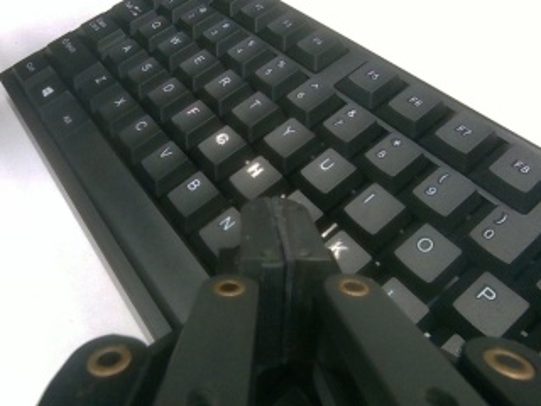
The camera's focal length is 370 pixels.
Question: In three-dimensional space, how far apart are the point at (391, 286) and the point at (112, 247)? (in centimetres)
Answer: 8.7 centimetres

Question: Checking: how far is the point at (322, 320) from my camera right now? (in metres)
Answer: 0.073 metres

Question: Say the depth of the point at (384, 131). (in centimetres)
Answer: 12.8 centimetres

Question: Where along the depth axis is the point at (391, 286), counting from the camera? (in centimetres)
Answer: 10.0 centimetres

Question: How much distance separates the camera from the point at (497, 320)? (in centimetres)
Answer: 9.4 centimetres

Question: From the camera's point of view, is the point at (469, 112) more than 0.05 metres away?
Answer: yes

